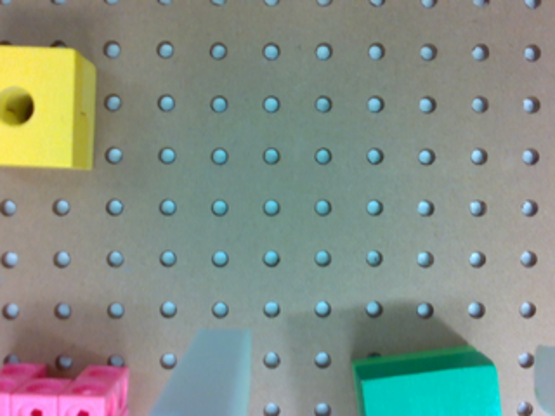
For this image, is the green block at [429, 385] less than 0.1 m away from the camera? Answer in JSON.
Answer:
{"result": false}
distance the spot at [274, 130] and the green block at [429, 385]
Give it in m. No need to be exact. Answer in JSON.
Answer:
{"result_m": 0.14}
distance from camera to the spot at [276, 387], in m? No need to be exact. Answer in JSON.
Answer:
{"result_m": 0.26}
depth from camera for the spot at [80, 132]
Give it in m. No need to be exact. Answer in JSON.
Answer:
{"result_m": 0.24}
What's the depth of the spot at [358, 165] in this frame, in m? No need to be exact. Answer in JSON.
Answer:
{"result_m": 0.26}
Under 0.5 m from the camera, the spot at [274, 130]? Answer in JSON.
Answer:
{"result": true}
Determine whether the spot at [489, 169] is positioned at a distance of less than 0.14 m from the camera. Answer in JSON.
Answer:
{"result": false}
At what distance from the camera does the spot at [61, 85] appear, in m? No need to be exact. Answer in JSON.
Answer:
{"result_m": 0.23}
